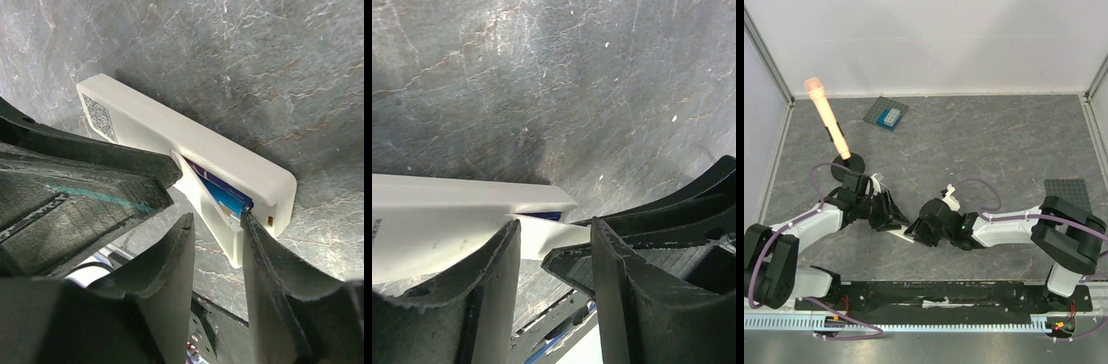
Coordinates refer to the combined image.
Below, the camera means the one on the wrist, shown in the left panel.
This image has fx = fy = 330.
What is the distance that the fingertips are from the remote control at (152, 133)?
(1) 3.5 cm
(2) 13.2 cm
(3) 8.5 cm
(4) 5.5 cm
Answer: 4
